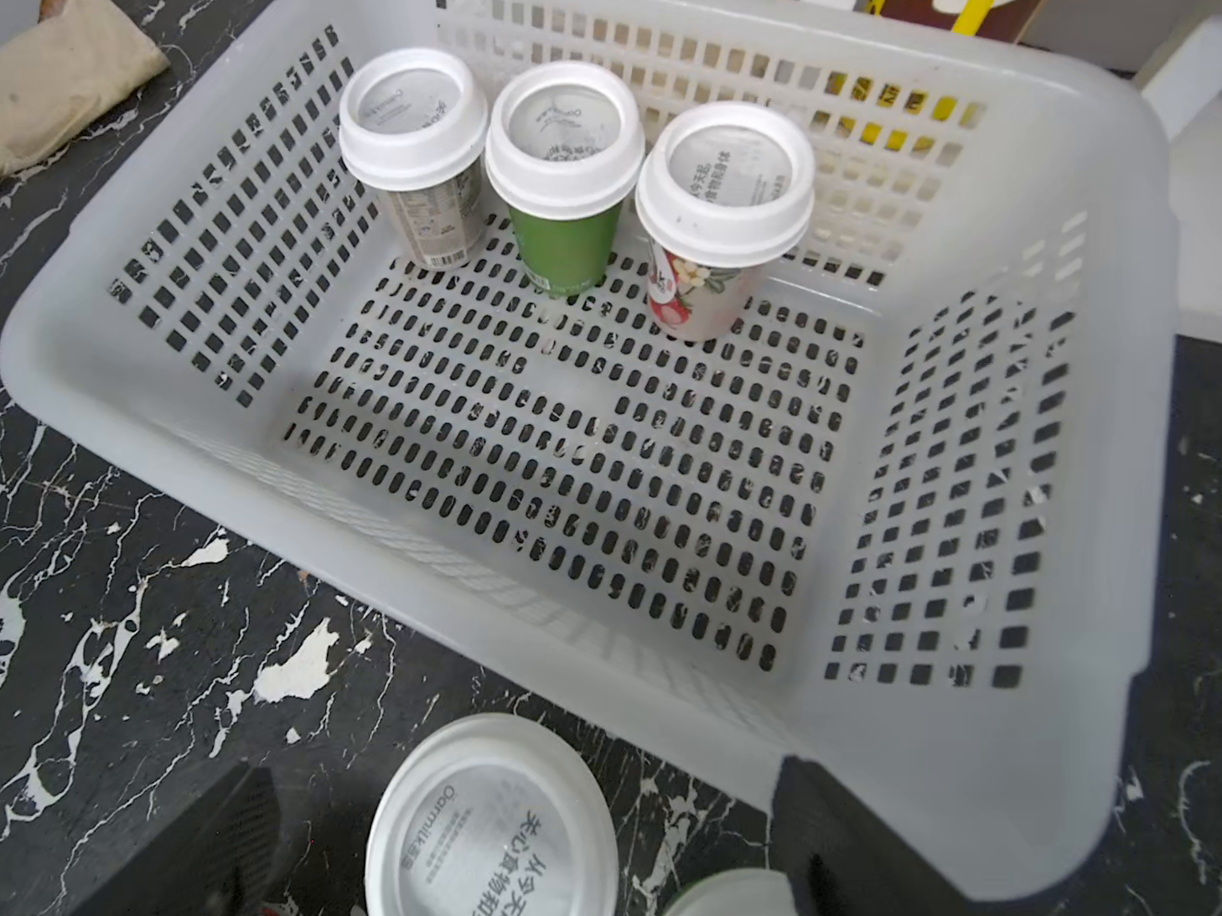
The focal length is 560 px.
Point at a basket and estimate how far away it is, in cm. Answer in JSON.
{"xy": [805, 535], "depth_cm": 24.9}
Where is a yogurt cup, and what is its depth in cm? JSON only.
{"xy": [727, 175], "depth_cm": 23.1}
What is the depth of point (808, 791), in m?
0.083
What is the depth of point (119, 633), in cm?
26.4
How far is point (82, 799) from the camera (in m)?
0.238
